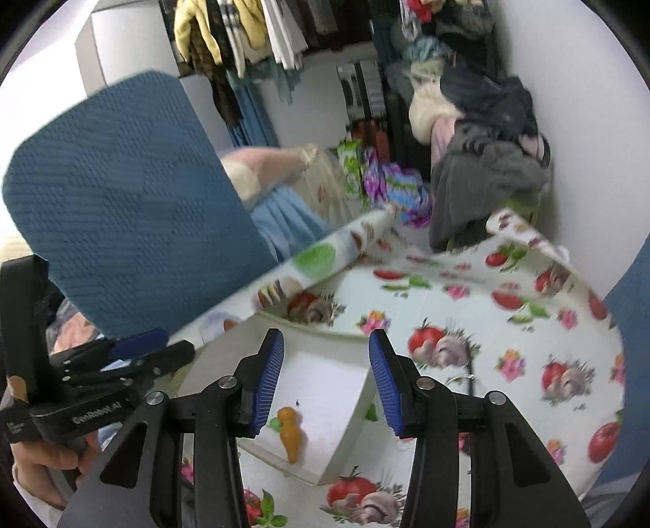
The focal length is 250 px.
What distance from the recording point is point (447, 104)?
2.526 feet

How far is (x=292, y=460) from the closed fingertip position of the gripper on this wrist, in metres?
0.250

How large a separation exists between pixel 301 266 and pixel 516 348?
0.397 m

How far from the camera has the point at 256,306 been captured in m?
0.351

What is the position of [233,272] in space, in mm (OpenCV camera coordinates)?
(-167, 3, 451)

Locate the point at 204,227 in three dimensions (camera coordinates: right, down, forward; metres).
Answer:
(-0.200, -0.075, 0.387)

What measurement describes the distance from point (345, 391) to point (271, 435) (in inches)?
5.07

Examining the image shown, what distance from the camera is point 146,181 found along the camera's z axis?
282mm

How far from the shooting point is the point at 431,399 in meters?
0.068

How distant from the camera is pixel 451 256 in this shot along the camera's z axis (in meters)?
0.688

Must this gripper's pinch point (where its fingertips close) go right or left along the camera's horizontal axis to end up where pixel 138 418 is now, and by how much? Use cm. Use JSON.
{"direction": "left", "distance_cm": 5.9}

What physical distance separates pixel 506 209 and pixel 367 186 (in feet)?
3.101

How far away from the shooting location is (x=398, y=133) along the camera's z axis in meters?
1.264

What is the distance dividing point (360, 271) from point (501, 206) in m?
0.431

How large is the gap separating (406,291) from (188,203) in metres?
0.402

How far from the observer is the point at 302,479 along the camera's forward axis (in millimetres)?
175

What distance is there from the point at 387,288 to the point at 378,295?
2.3cm

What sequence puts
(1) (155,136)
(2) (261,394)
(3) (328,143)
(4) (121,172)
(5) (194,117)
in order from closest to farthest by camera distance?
(2) (261,394)
(4) (121,172)
(1) (155,136)
(5) (194,117)
(3) (328,143)

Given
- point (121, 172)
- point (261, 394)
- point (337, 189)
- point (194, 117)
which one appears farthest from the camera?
point (337, 189)

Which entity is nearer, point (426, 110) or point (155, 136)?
point (155, 136)

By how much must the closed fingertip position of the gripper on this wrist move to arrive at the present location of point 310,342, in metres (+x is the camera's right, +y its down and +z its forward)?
(-0.017, 0.062, 0.209)

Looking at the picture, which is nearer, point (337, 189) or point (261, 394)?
point (261, 394)

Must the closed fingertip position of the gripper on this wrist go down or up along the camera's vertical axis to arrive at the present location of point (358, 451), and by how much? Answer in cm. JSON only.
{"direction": "down", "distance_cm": 20.1}

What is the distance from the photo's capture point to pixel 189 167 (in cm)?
34.4

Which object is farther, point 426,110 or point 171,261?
point 426,110

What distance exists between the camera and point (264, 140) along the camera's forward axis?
217.4 cm

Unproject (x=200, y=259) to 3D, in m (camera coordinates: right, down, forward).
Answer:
(-0.206, -0.020, 0.386)
